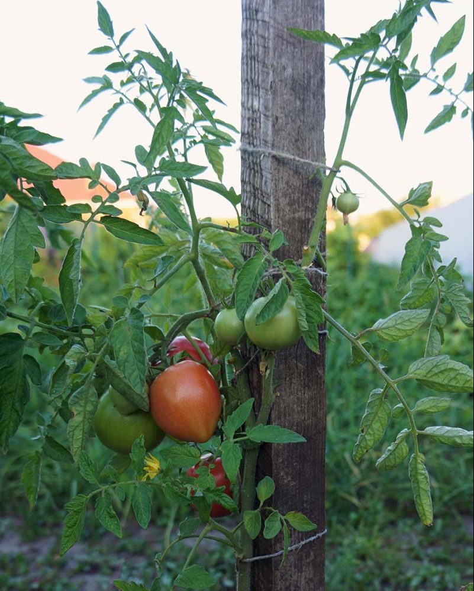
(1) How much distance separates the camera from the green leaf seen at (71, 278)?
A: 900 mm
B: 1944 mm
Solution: A
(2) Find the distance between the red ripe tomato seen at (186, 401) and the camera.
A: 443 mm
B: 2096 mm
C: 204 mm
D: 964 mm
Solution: D
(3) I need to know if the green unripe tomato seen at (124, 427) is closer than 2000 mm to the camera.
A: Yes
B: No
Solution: A
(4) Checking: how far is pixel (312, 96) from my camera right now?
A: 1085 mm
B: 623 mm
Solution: A
